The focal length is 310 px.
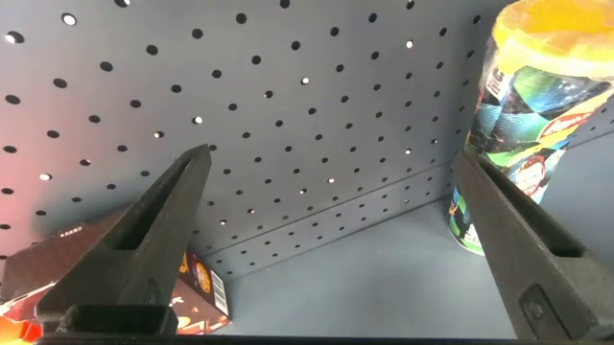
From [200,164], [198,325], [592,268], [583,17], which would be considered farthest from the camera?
[198,325]

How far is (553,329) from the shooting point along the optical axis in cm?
7.5

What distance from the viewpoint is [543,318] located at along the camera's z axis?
78 millimetres

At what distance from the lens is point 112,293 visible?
6.7 cm

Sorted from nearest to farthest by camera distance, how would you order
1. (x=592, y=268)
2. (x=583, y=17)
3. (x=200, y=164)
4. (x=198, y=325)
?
(x=592, y=268)
(x=200, y=164)
(x=583, y=17)
(x=198, y=325)

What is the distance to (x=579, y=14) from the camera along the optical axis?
0.550 ft

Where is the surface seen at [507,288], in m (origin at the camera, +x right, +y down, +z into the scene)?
(0.059, 0.033, 0.092)

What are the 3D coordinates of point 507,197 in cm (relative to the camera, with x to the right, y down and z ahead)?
(6.2, 0.6, 9.8)

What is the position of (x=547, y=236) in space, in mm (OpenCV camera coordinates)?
(65, 16, 85)

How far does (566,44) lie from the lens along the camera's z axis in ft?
0.520

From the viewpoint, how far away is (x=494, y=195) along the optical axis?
9.9 centimetres

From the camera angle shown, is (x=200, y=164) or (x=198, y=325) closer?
(x=200, y=164)

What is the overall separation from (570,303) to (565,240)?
0.065 ft

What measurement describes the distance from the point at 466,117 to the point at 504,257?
0.221m

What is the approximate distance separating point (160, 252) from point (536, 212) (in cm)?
10.6

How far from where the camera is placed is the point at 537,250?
79mm

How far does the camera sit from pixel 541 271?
3.08 inches

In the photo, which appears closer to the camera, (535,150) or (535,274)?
(535,274)

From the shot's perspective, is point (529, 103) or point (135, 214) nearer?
point (135, 214)

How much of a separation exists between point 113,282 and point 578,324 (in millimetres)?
101

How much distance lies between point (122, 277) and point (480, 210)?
0.107 metres

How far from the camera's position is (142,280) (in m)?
0.076
